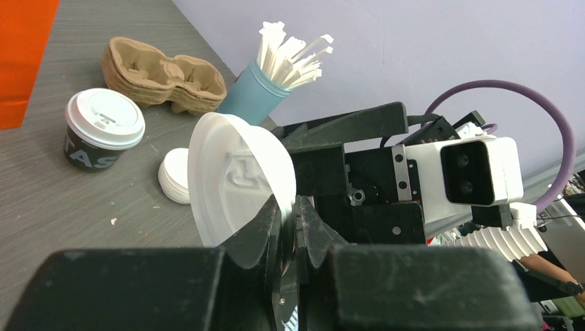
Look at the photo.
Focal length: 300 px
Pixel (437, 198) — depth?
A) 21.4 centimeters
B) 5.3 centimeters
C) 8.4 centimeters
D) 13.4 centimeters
A

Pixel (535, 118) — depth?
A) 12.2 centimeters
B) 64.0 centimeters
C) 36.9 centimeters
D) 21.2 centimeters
B

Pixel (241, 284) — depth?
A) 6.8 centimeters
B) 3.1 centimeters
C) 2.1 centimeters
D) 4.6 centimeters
D

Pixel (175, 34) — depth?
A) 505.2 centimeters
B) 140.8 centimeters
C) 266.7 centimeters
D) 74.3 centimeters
D

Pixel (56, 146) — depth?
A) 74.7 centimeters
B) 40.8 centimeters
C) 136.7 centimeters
B

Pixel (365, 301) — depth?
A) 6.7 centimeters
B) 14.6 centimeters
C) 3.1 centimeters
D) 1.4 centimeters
C

